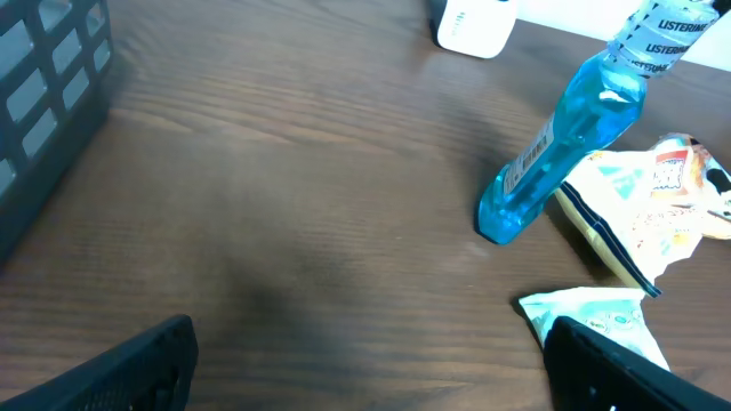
Is the blue mouthwash bottle to the gripper's left or to its right? -> right
In this wrist-cam shot, is the packet seen at (605, 308) on the left or the right side of the fingers? -> right
How deep is the packet seen at (605, 308) relative to the fingertips, in the gripper's pointing direction? No need to be exact. -> roughly 4 inches
